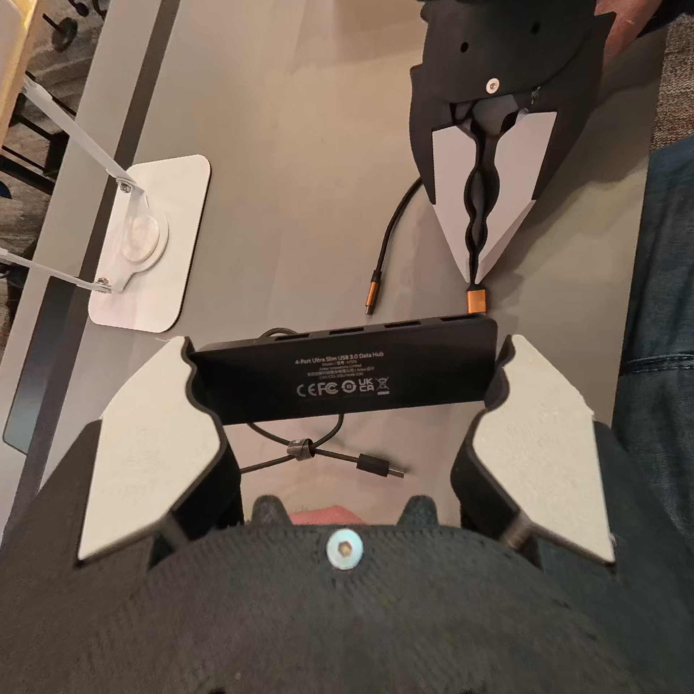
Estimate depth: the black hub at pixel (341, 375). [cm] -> 10.5
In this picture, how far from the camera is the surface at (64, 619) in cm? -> 4.5
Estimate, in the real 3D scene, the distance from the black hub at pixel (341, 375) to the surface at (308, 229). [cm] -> 23.3
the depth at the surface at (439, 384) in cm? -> 10.6
